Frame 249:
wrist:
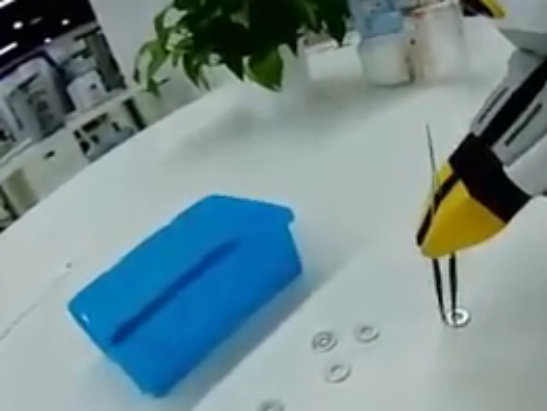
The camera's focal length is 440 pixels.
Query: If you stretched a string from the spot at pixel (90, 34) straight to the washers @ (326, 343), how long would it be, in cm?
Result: 548.7 cm.
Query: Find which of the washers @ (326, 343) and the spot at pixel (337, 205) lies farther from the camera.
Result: The spot at pixel (337, 205).
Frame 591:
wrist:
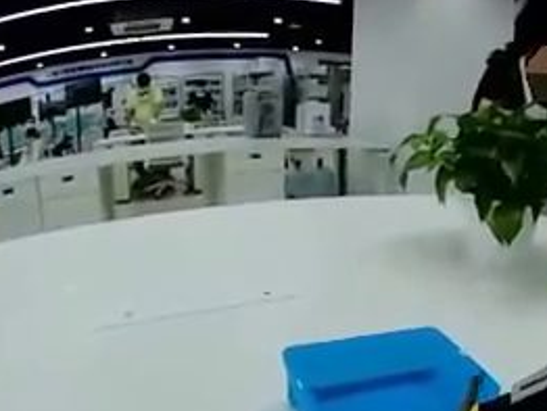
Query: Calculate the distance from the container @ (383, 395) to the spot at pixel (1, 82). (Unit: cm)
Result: 610.5 cm.
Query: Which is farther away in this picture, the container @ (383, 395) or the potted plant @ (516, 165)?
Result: The potted plant.
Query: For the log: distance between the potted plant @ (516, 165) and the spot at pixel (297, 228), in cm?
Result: 48.3 cm.
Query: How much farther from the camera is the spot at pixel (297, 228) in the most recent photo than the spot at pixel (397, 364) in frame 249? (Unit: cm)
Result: 71.7 cm.
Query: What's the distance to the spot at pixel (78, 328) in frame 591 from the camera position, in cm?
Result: 53.4 cm.
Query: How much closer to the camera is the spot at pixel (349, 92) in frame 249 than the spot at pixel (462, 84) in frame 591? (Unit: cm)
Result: 198.7 cm.
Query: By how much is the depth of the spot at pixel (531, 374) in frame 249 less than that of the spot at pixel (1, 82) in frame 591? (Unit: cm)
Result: 467.5 cm.
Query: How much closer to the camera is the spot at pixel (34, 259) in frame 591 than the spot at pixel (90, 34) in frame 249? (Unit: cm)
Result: 393.5 cm.
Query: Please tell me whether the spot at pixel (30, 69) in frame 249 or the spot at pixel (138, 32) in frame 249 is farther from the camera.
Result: The spot at pixel (30, 69) in frame 249.
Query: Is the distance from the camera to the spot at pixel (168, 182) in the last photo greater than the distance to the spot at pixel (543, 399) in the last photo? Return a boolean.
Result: True
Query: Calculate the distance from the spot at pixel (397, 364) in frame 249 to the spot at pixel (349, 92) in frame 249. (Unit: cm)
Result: 63.6 cm.
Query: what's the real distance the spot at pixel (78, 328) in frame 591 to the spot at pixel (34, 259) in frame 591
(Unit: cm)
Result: 37.5 cm.
